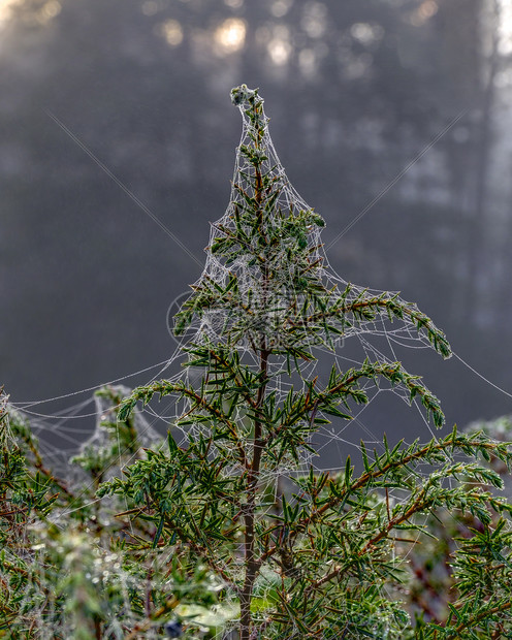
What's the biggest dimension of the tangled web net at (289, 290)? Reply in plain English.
The real-world length of the tangled web net at (289, 290) comes to approximately 250mm.
